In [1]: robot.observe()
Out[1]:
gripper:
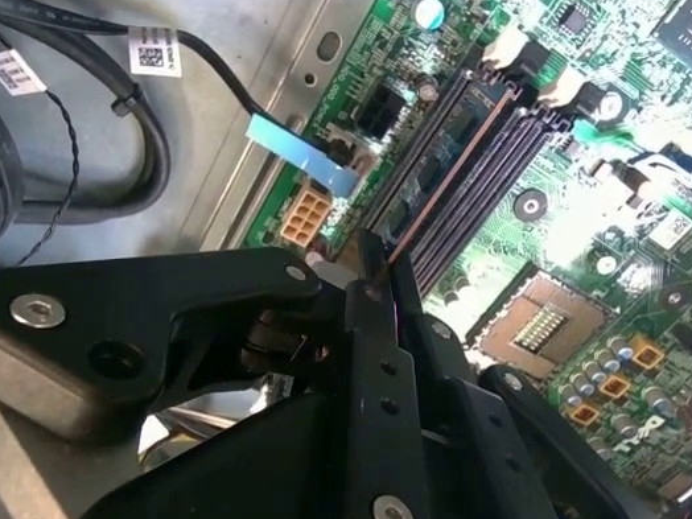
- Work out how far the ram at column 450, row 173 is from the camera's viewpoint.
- About 17.0 centimetres.
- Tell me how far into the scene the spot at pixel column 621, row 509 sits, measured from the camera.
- About 8.4 centimetres.
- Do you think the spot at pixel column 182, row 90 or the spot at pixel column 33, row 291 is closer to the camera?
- The nearer one is the spot at pixel column 33, row 291.
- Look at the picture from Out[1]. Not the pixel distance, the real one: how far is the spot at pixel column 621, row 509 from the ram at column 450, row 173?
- I'd say 11.1 centimetres.
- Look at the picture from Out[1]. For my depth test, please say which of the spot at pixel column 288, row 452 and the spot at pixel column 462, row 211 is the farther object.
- I think the spot at pixel column 462, row 211.
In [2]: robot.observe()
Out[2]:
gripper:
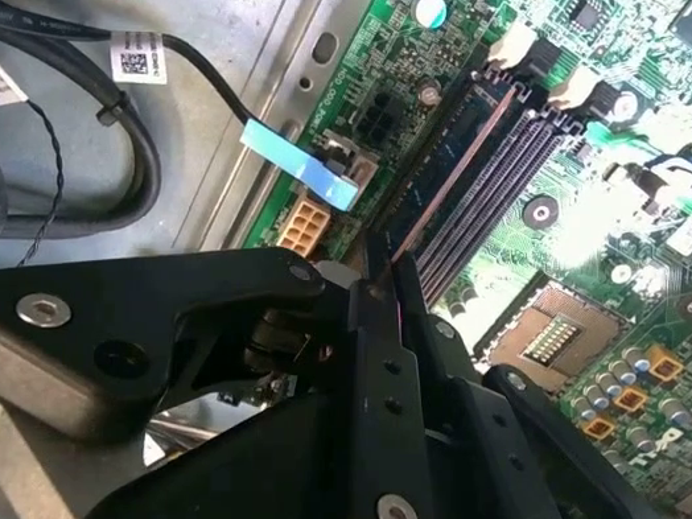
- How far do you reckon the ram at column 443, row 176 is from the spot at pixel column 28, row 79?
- Just about 12.9 centimetres.
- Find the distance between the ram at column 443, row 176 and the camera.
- Somewhere near 13.8 centimetres.
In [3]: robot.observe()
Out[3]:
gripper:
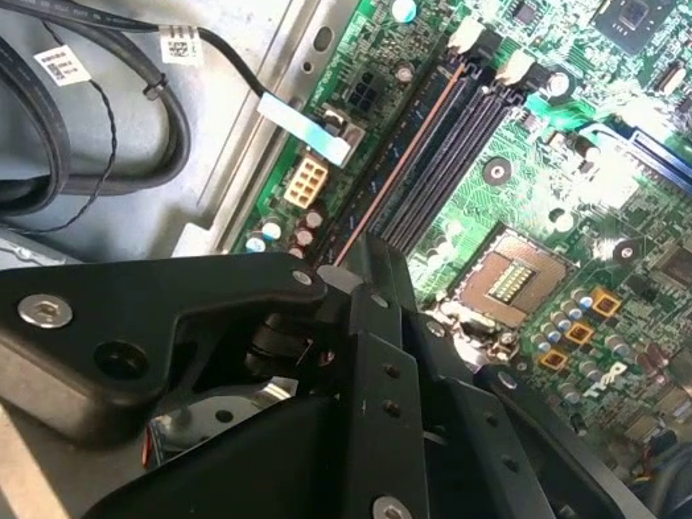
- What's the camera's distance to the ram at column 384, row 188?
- Looks like 18.2 centimetres.
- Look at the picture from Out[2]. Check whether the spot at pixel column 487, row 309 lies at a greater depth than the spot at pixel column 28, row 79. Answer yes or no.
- yes
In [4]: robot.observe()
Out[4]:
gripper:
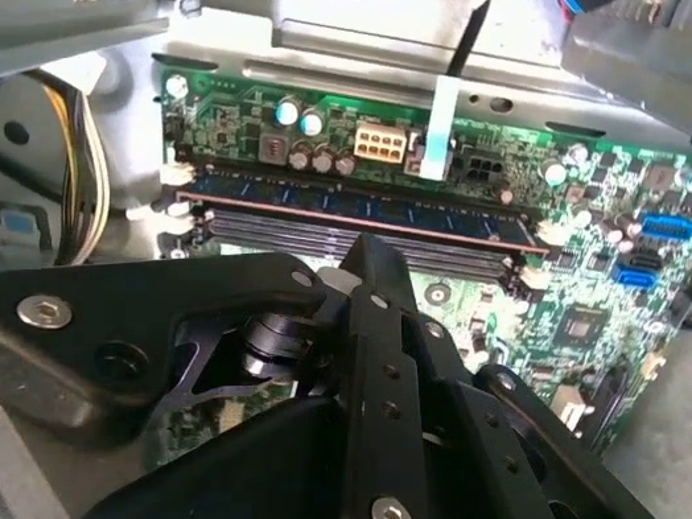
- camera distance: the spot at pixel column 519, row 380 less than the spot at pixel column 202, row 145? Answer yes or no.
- yes
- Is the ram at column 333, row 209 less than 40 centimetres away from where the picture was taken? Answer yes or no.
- yes
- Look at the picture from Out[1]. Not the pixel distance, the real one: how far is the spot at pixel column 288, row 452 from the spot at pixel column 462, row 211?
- I get 12.1 centimetres.
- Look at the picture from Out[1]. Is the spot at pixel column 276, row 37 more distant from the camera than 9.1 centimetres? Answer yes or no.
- yes
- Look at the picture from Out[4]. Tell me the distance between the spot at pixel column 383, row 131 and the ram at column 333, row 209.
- Looks like 3.5 centimetres.
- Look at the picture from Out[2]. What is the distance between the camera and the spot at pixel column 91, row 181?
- The depth is 18.1 centimetres.
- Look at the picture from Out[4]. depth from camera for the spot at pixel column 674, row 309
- Roughly 23.5 centimetres.
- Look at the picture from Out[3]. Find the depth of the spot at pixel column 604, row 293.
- Approximately 23.6 centimetres.
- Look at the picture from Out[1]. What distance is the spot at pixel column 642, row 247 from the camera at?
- Estimated at 19.0 centimetres.
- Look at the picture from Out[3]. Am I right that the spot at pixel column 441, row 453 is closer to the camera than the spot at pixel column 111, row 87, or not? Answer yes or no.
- yes
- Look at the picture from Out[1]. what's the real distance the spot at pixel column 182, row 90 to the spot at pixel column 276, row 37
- The distance is about 3.6 centimetres.
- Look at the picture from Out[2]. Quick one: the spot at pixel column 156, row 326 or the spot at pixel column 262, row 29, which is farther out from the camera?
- It would be the spot at pixel column 262, row 29.
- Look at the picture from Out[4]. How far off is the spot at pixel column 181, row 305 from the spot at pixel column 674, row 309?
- Close to 23.4 centimetres.
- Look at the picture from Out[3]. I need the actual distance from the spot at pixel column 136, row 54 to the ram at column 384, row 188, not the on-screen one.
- Roughly 10.3 centimetres.
